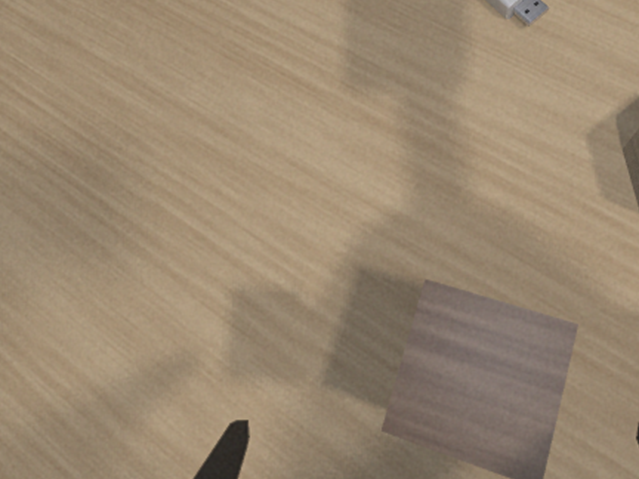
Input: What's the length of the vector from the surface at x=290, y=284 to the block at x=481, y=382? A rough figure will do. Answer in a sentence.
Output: From the surface at x=290, y=284 to the block at x=481, y=382 it is 7 cm.
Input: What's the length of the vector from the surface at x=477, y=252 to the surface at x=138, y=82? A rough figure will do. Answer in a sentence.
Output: From the surface at x=477, y=252 to the surface at x=138, y=82 it is 12 cm.
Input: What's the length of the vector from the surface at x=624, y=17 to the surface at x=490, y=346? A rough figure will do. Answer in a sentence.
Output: From the surface at x=624, y=17 to the surface at x=490, y=346 it is 11 cm.
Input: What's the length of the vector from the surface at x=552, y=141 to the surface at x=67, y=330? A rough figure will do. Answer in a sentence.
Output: From the surface at x=552, y=141 to the surface at x=67, y=330 it is 15 cm.
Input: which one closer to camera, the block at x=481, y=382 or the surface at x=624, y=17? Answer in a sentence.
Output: The nearer to the camera, of the block at x=481, y=382 and the surface at x=624, y=17, is the block at x=481, y=382.
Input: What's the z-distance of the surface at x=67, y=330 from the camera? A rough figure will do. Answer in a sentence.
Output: Looking through the camera, the surface at x=67, y=330 is about 18 cm away.
